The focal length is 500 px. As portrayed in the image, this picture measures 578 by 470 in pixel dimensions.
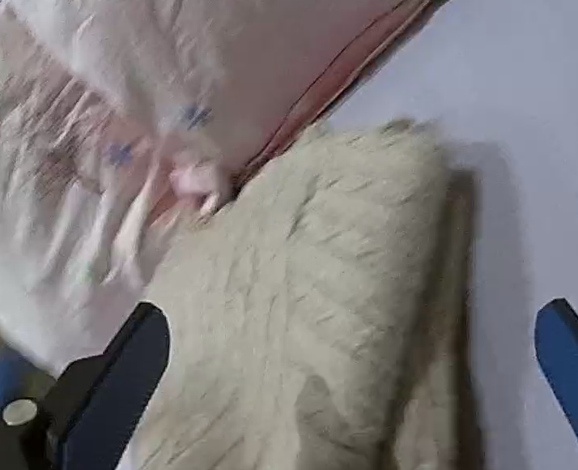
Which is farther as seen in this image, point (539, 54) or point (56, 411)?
point (539, 54)

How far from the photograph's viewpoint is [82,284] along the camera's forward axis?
543 mm

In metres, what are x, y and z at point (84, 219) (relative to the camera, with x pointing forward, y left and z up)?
(0.493, 0.215, 0.013)

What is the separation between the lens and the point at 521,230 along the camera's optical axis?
18.2 centimetres

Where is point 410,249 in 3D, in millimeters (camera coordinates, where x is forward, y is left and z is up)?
(179, -44, -6)

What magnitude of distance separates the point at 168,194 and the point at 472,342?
0.342 m

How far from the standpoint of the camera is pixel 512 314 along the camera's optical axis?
0.174 meters

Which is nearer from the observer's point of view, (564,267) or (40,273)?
(564,267)

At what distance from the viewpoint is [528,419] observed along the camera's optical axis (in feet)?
0.501

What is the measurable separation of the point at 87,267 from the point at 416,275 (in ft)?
1.454

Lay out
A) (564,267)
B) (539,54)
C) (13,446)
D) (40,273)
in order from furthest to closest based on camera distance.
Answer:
(40,273)
(539,54)
(564,267)
(13,446)

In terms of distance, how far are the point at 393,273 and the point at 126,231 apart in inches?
14.35

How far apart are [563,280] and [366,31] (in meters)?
0.202

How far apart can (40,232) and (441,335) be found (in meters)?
0.480

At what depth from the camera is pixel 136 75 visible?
33.7 cm

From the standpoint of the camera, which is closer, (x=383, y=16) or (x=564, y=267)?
(x=564, y=267)

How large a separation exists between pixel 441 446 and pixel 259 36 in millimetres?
252

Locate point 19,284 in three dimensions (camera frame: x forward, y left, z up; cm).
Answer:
(59.0, 35.8, -7.1)

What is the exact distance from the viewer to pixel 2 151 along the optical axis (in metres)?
0.462

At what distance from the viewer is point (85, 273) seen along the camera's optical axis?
531 millimetres

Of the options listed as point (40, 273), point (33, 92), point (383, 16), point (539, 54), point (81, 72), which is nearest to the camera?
point (539, 54)

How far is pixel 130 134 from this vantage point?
1.494 ft

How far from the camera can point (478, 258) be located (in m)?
0.196
